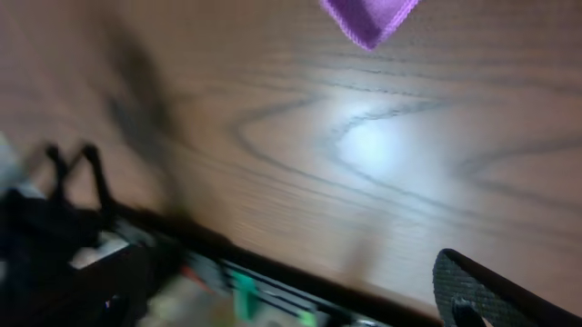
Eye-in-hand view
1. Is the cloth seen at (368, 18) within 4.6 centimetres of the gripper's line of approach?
No.
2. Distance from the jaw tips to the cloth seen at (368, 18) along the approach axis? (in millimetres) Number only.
120
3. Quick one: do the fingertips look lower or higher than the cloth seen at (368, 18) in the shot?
Lower.
